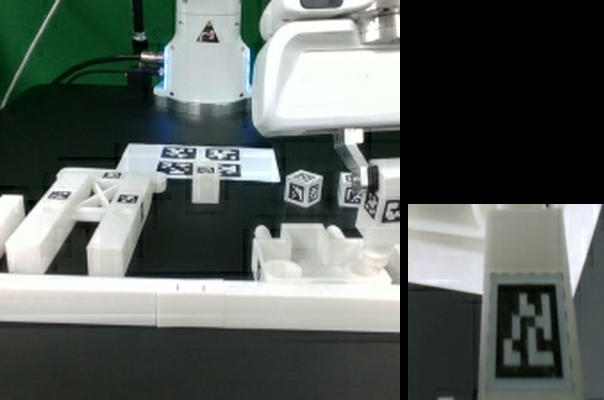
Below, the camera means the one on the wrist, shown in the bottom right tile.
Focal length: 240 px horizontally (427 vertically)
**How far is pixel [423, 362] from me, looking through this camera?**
approx. 237 millimeters

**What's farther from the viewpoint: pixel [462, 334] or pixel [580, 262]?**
pixel [462, 334]

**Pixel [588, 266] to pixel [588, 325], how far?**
approx. 42 millimeters

